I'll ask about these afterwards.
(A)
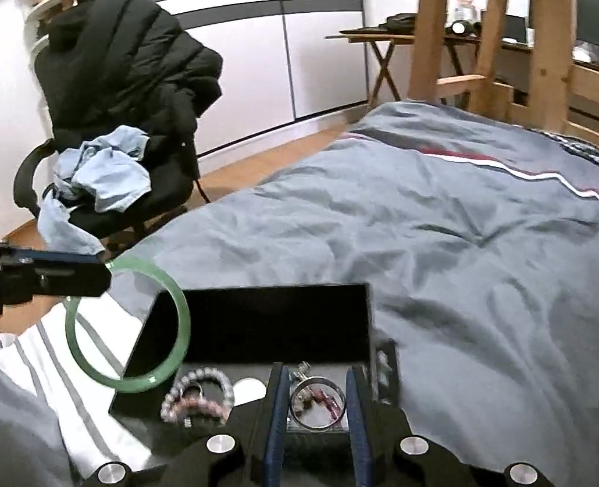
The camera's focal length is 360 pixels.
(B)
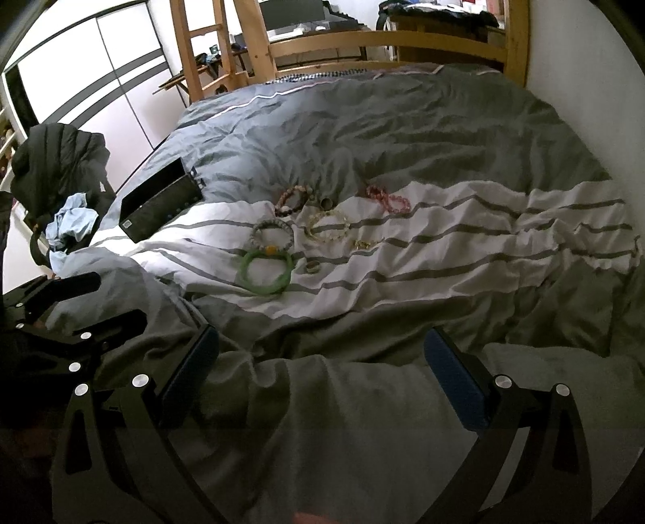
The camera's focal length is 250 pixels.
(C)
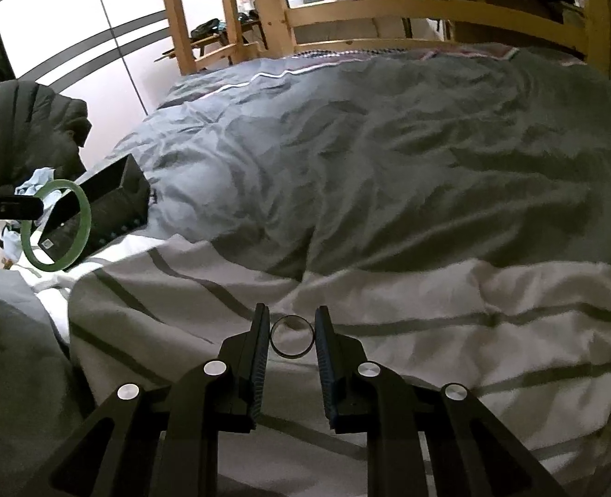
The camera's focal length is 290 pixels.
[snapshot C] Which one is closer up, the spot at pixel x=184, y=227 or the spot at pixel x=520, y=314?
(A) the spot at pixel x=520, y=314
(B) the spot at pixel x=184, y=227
A
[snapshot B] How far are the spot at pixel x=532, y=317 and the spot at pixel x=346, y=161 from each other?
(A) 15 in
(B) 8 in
A
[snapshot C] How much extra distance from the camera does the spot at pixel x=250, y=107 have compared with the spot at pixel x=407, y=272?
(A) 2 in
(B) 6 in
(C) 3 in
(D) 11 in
D
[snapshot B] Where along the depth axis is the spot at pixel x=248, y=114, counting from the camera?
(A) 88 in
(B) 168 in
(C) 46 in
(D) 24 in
D
